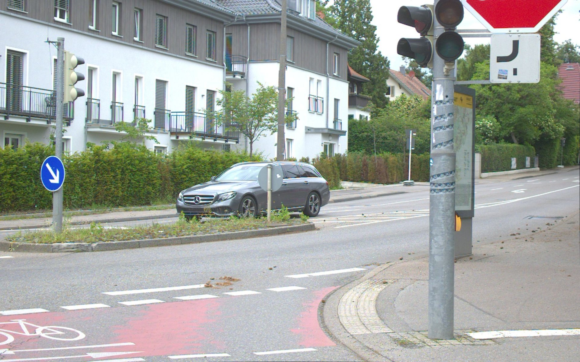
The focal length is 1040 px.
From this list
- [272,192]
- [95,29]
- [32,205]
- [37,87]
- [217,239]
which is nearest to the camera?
[217,239]

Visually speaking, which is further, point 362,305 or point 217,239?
point 217,239

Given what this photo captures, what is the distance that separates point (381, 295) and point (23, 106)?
29.0m

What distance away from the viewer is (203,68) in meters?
51.0

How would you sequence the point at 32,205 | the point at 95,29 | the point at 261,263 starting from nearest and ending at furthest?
the point at 261,263, the point at 32,205, the point at 95,29

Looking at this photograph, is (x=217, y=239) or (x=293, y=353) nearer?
(x=293, y=353)

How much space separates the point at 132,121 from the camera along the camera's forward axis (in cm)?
3970

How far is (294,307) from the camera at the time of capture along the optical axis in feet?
36.8

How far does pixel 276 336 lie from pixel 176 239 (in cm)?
907

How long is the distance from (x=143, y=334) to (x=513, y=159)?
239 feet

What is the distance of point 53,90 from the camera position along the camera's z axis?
1573 inches

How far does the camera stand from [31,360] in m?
7.97

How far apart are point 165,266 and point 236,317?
4680mm

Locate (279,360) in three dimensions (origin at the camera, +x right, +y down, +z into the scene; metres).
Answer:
(-0.07, 1.45, 8.24)

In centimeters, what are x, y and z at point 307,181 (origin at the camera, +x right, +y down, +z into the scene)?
(50, 11, 2676)

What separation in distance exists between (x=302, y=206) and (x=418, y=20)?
17.3 metres

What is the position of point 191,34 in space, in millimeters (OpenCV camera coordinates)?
(-4687, -6890, 50045)

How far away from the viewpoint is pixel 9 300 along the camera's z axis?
1113 cm

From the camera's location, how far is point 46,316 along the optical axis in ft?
33.1

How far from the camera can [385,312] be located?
1072 centimetres

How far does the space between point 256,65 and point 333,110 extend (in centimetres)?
791

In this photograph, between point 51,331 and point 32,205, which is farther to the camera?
point 32,205

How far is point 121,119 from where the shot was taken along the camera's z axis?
44454mm
